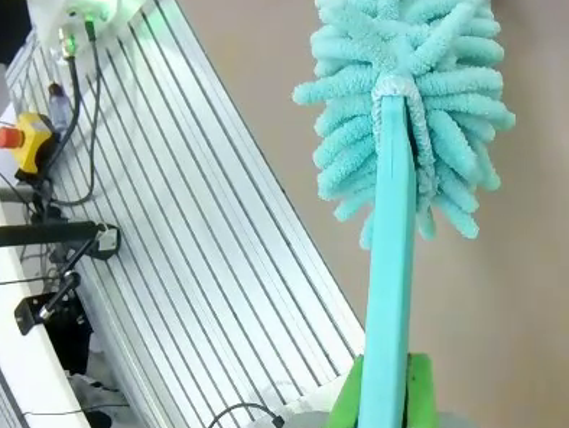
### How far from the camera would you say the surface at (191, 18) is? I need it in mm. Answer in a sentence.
The image puts the surface at (191, 18) at a depth of 515 mm.

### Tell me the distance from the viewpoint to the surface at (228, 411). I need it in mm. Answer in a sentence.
The surface at (228, 411) has a depth from the camera of 679 mm.

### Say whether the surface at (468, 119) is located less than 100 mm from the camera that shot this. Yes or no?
no

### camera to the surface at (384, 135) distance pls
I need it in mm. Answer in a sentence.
The range from the camera to the surface at (384, 135) is 141 mm.

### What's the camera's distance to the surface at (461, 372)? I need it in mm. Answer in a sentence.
In camera coordinates, the surface at (461, 372) has a depth of 369 mm.

